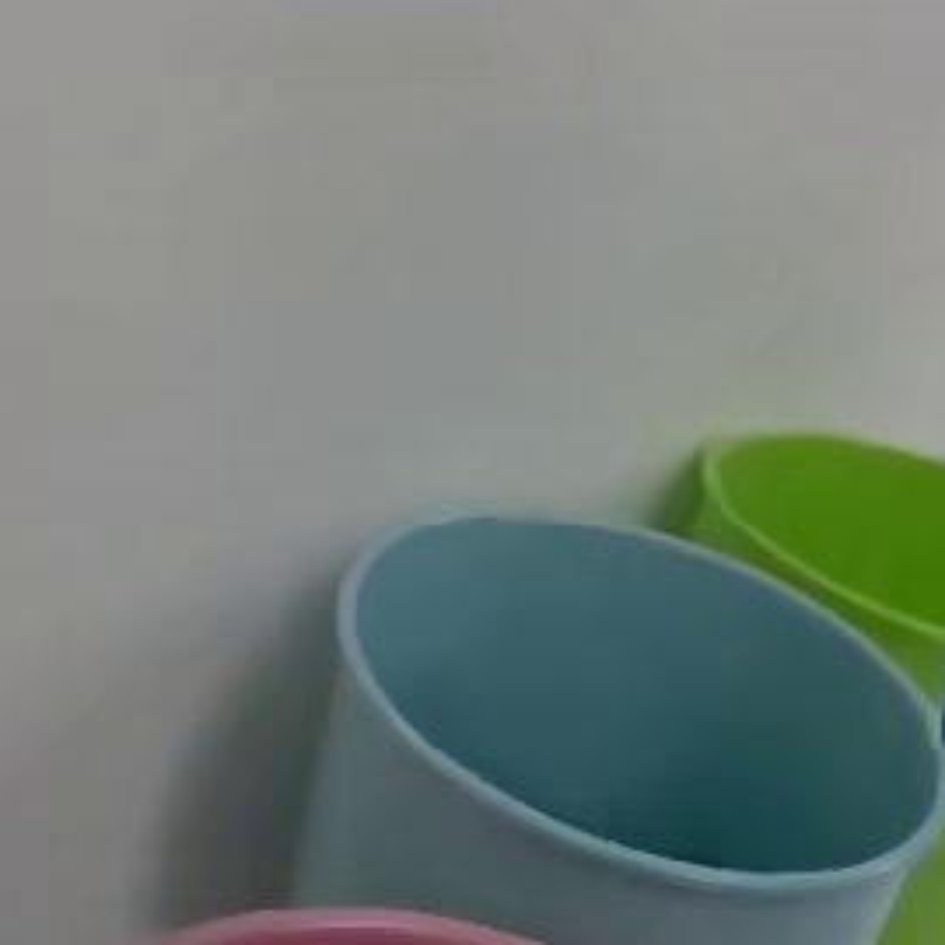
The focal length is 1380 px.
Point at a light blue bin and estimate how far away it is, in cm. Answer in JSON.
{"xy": [617, 771], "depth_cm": 46.2}
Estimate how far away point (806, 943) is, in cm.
31.4
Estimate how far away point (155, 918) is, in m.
0.410
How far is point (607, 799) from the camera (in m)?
0.465
